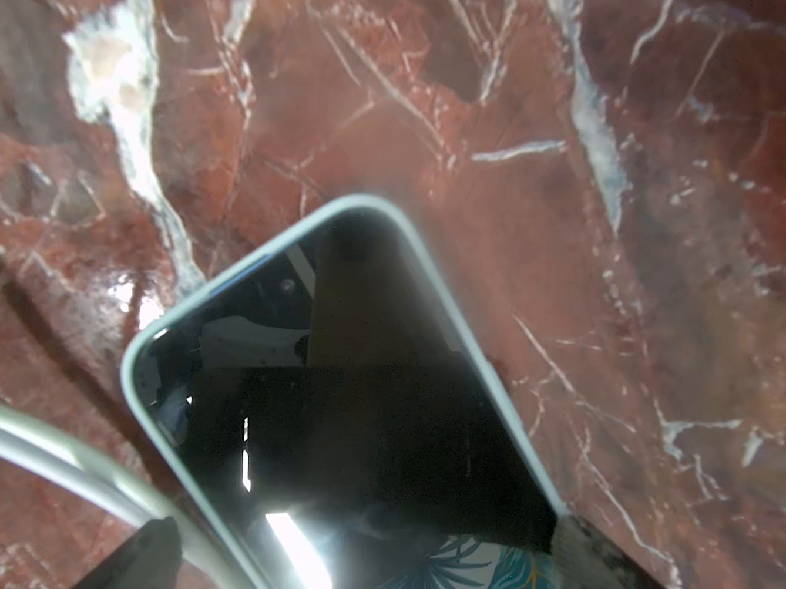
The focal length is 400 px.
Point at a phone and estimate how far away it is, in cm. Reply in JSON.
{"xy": [322, 408], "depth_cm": 10.2}
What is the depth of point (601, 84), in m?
0.09
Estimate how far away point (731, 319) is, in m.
0.10
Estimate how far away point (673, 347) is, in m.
0.10
